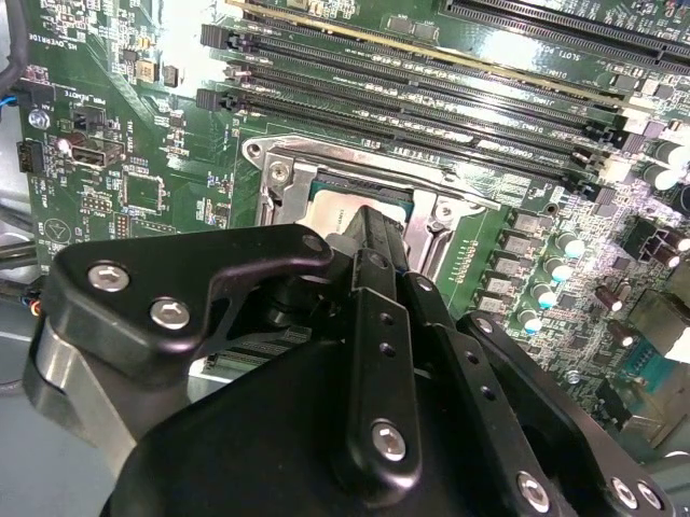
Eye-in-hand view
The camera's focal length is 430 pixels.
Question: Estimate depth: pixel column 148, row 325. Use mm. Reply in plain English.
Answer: Roughly 67 millimetres.

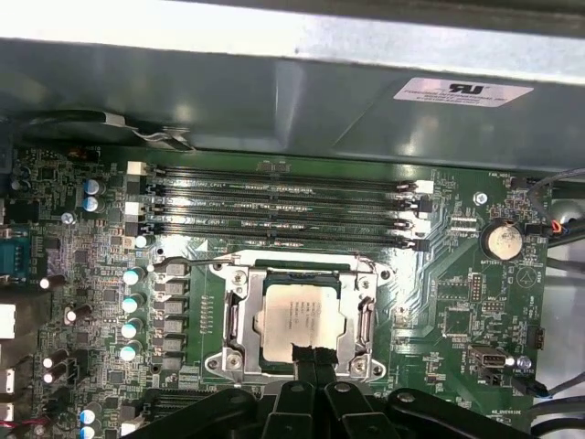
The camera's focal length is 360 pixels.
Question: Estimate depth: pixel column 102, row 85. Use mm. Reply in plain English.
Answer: Roughly 115 millimetres.

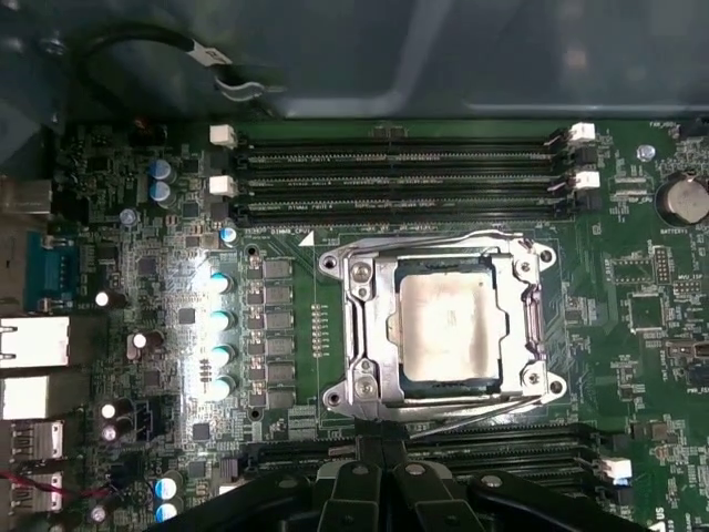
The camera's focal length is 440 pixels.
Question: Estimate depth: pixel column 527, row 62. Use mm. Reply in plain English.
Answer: Roughly 158 millimetres.

